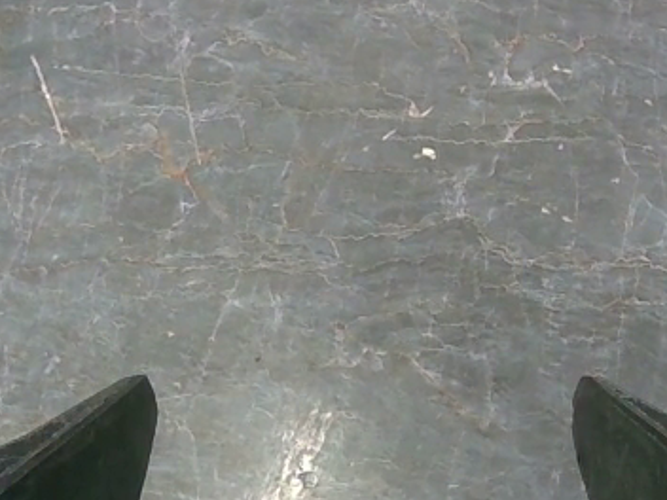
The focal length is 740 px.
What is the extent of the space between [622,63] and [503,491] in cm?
20.9

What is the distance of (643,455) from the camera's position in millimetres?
108

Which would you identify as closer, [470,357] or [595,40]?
[470,357]

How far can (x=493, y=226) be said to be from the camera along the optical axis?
0.34 m

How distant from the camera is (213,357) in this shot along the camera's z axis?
36.1 cm

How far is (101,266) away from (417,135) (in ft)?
0.58

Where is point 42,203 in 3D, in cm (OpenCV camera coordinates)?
(-16.1, -2.5, 42.0)

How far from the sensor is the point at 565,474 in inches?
11.76

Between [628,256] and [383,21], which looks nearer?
[628,256]

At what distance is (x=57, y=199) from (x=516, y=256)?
25.2 centimetres

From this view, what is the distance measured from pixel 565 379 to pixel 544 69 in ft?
0.50

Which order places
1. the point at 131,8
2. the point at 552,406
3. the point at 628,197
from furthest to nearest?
the point at 131,8 → the point at 628,197 → the point at 552,406

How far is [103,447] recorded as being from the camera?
0.12 meters

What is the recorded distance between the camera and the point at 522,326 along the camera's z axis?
324 mm

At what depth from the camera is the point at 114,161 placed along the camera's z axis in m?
0.42

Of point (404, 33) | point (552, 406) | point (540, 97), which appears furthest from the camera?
point (404, 33)

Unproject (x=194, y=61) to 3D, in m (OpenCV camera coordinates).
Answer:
(-0.077, -0.105, 0.424)

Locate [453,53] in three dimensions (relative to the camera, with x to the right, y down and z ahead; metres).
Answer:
(0.062, -0.099, 0.380)

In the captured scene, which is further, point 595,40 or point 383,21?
point 383,21

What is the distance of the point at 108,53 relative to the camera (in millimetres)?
443

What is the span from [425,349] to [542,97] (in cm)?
13.5

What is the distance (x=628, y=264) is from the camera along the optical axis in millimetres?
321
